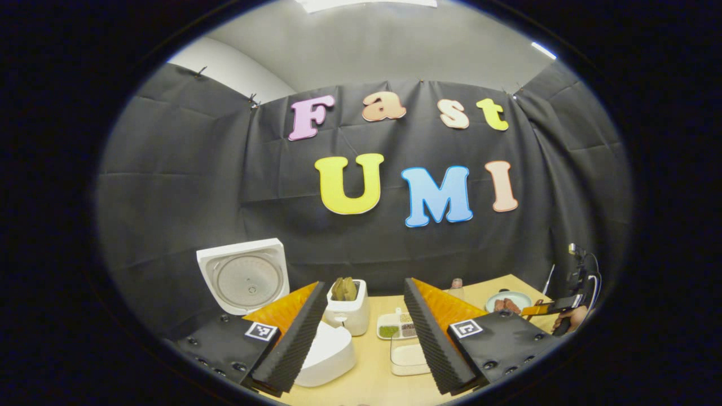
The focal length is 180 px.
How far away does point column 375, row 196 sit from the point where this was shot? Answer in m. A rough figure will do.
0.88 meters
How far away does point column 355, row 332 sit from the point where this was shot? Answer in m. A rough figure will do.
0.49 meters
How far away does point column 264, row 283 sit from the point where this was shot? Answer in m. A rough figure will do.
0.44 meters
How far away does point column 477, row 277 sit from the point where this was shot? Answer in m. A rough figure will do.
0.79 meters
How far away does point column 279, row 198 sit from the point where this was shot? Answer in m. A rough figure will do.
0.92 meters
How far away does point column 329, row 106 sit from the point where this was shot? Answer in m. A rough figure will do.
0.92 meters
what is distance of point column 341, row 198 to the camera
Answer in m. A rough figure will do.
0.90 meters
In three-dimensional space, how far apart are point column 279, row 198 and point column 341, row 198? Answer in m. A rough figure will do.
0.35 meters
